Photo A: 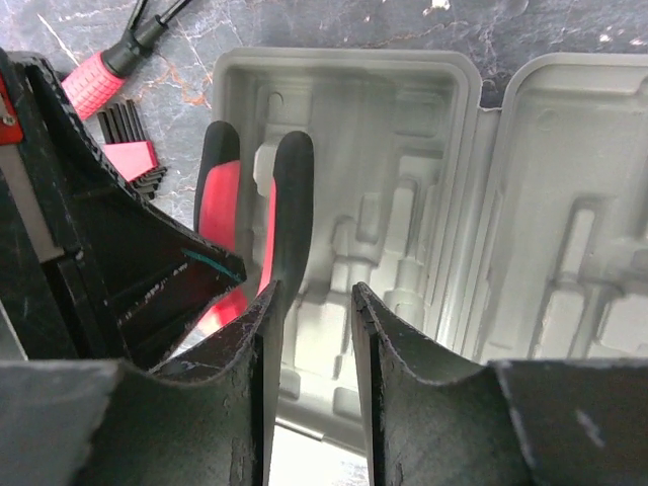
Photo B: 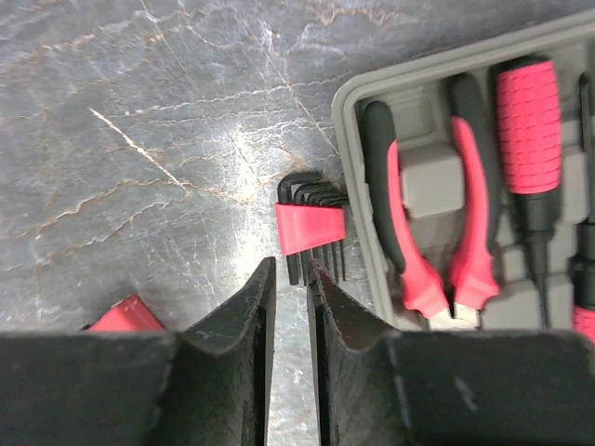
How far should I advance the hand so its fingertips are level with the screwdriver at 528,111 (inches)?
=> about 1.8 inches
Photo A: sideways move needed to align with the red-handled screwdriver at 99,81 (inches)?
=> 4.9 inches to the left
